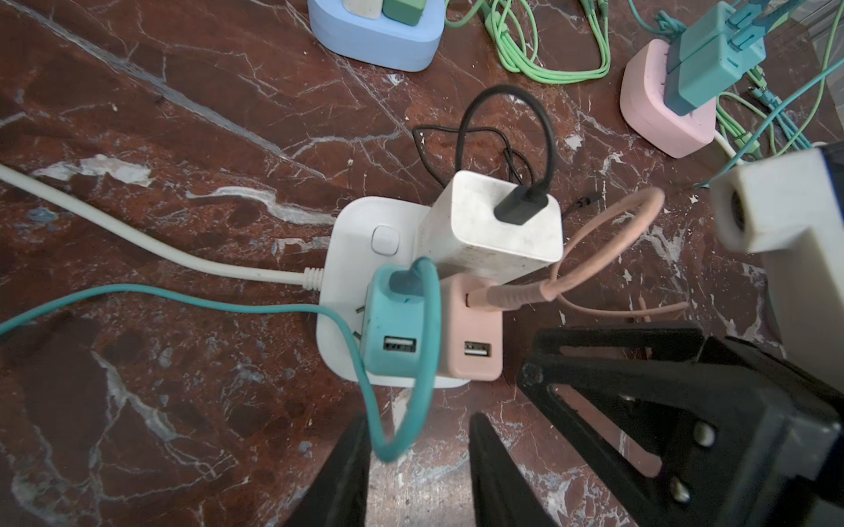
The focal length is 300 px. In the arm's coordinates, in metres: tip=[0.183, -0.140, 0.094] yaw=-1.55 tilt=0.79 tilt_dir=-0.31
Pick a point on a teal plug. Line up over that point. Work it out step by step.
Teal plug: pixel (394, 343)
Spot straight below the gripper: (370, 395)
Offset right in the image ≈ -0.005 m, after correcting for the viewing angle (in raw pixels, the point is right of the landing spot)
Offset up in the image ≈ 0.026 m
Image right, in the arm's axes = (cos(yaw), sin(yaw)) = (cos(-1.55), sin(-1.55)) = (0.021, -1.000)
Image up, in the arm's axes = (-sin(yaw), cos(yaw)) = (1.000, 0.021)
Move = offset right × image right + offset up × image up = -0.005 × (0.021, -1.000) + 0.026 × (1.000, 0.021) = (0.026, 0.006) m
Goal = tip + move = (0.183, -0.140) + (0.026, 0.006) = (0.209, -0.134) m
Length of the move = √(0.026² + 0.006²) = 0.027 m
Lined up before the move (within 0.02 m)? 0.027 ≥ 0.02, so no
